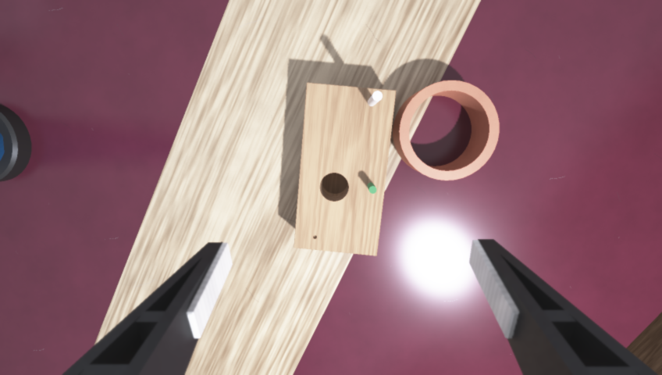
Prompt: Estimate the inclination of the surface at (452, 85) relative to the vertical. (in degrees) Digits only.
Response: 90

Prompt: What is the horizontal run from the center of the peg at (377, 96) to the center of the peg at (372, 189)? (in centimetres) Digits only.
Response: 7.9

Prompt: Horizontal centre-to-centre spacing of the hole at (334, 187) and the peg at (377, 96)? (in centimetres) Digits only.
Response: 8.8

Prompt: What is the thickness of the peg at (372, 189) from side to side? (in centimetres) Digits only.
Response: 0.7

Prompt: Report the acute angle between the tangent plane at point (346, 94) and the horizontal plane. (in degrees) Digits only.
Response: 0

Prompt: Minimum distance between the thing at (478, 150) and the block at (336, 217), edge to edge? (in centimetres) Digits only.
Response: 0.8

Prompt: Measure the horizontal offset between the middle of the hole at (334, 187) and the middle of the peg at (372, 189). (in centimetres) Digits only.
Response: 3.6

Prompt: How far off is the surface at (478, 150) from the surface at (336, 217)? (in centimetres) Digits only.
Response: 15.5

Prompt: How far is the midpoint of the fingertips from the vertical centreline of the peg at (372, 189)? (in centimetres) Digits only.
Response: 3.3

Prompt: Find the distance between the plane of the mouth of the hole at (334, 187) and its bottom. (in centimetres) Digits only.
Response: 4.4

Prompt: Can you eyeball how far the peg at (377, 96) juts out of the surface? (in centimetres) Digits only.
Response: 5.9

